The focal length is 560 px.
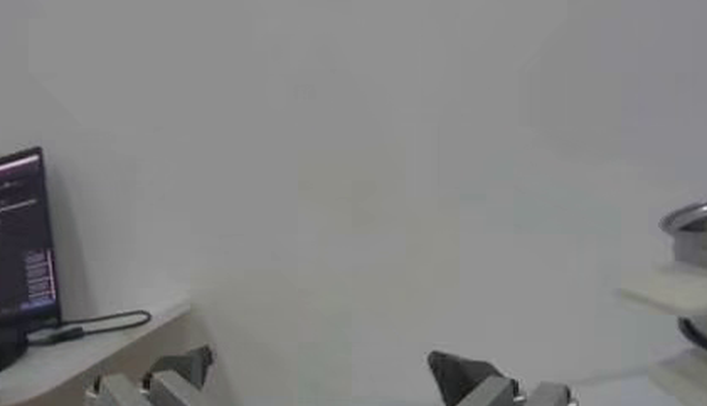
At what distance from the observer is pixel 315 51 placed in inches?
29.25

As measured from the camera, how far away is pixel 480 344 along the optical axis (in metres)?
0.718

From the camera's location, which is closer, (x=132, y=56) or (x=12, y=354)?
(x=12, y=354)

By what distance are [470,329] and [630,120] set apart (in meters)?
0.316

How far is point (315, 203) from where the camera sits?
2.447 ft

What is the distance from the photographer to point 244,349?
76.1cm

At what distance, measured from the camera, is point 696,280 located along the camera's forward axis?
0.338 meters

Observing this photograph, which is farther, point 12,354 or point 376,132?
point 376,132

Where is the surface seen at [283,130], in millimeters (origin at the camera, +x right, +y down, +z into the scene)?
(-96, -98, 750)

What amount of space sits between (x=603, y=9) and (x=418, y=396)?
0.528 m

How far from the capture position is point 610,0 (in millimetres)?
694

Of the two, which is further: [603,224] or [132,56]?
[132,56]

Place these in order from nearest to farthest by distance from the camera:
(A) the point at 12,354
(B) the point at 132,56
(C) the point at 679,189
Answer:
(A) the point at 12,354 < (C) the point at 679,189 < (B) the point at 132,56

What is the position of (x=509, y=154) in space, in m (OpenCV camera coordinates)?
(0.191, -0.060, 0.712)

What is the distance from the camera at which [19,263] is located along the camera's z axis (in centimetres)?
75.6

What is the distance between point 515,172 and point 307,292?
0.310 meters

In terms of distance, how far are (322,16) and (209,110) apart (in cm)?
19.9

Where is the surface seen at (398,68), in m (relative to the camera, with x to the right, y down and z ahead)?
(0.055, -0.173, 0.730)

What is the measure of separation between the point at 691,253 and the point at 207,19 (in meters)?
0.641

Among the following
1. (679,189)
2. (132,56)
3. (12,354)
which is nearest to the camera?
(12,354)

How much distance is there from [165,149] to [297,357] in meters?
0.347

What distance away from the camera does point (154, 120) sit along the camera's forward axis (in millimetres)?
774

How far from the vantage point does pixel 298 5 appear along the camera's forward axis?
0.745 metres
